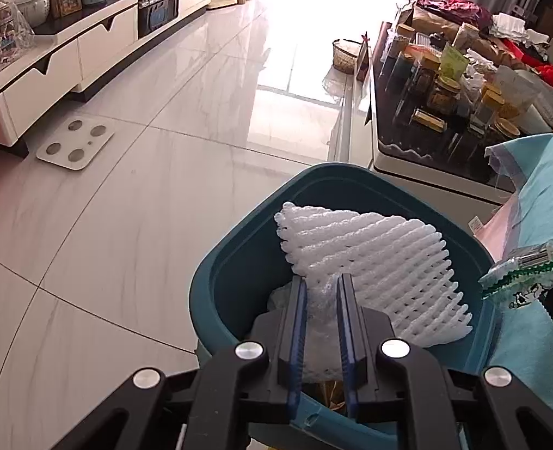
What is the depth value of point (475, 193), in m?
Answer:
Approximately 0.720 m
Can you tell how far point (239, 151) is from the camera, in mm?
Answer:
Approximately 1215 mm
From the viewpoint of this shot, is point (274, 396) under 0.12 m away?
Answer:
Yep
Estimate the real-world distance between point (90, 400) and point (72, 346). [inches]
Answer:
Approximately 5.7 in
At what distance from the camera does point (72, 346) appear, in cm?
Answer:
Approximately 69.0 cm
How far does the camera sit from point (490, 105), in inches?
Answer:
Approximately 29.4 in
